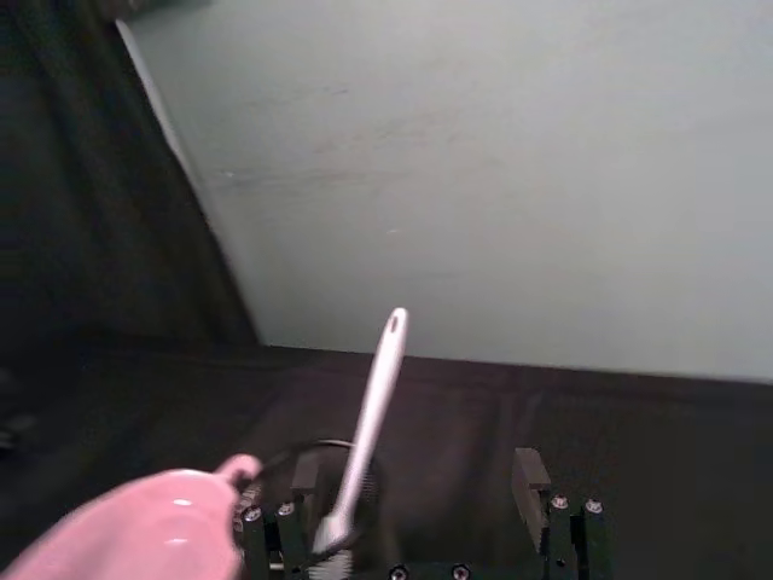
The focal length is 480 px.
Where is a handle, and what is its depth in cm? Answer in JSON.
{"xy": [384, 369], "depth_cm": 27.4}
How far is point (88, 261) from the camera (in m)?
0.882
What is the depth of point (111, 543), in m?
0.355
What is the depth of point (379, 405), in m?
0.277
